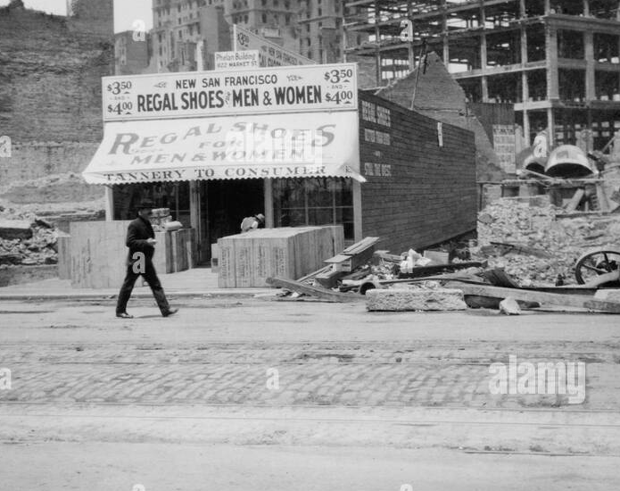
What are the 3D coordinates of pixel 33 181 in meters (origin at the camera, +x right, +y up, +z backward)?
(-11.79, 2.71, -38.15)

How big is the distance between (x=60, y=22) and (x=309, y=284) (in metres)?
28.9

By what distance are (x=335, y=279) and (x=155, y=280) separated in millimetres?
4373

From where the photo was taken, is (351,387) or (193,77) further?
(193,77)

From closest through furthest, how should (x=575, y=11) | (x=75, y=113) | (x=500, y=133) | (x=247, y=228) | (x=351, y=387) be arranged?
1. (x=351, y=387)
2. (x=247, y=228)
3. (x=75, y=113)
4. (x=500, y=133)
5. (x=575, y=11)

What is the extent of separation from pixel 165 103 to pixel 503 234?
556 inches

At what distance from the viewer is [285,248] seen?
1713 cm

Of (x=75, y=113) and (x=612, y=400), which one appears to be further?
(x=75, y=113)

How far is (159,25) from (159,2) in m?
2.61

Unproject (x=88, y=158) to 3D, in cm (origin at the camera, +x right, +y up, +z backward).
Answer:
(-1021, 401, -4136)

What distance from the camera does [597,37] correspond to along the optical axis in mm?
71887

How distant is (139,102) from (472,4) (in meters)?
51.8

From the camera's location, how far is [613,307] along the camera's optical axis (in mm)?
12826

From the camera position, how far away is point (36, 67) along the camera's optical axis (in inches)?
1575

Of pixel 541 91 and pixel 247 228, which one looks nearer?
pixel 247 228

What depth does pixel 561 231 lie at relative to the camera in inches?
1128

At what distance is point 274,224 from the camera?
67.5ft

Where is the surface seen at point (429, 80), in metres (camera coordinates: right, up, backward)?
(5.26, 7.26, -39.87)

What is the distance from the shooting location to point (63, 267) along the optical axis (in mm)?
20272

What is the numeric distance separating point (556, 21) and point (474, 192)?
33.9m

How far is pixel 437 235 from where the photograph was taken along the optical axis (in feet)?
94.1

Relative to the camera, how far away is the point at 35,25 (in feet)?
131

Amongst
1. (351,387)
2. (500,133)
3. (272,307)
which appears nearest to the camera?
(351,387)
